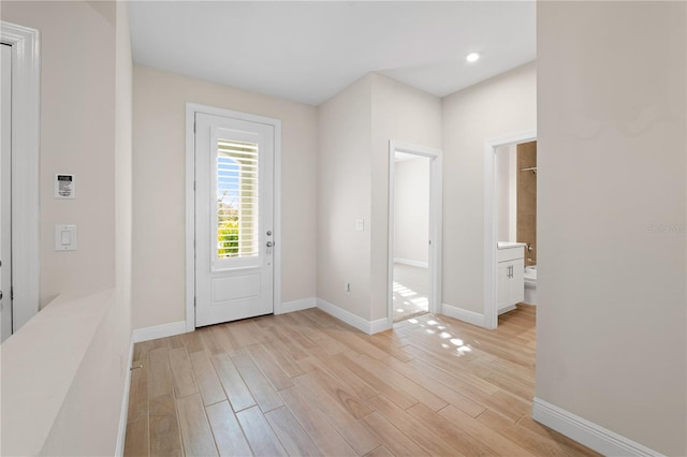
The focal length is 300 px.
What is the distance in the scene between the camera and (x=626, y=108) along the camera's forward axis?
1.54 metres

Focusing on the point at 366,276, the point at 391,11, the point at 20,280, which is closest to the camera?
the point at 20,280

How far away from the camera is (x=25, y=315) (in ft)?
4.43

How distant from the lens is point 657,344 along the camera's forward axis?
1.46 metres

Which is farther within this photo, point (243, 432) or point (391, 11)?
point (391, 11)

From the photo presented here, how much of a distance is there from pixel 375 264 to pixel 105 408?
2474 millimetres

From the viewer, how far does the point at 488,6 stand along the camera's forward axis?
2.19 meters

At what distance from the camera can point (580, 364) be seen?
1708mm

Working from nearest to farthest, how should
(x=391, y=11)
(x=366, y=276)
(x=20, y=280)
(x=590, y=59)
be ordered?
(x=20, y=280), (x=590, y=59), (x=391, y=11), (x=366, y=276)

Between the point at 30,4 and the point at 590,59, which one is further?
the point at 590,59

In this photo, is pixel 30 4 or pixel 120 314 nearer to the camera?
pixel 30 4

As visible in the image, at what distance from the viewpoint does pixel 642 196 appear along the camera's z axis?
1499 mm

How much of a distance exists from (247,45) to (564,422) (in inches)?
144

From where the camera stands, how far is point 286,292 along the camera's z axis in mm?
3936

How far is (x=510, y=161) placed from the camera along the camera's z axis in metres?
4.99

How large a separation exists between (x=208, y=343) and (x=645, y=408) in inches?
127

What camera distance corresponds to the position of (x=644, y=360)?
1.50m

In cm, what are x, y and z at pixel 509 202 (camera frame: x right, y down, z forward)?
(280, -44, 502)

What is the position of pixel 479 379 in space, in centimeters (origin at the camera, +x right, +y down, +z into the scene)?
(107, 119, 234)

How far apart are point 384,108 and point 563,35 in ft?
5.72

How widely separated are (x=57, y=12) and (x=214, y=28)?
4.09ft

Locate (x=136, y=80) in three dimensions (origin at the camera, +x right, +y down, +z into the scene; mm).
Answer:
(-2072, -1480, 2979)

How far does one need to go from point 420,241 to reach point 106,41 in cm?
722
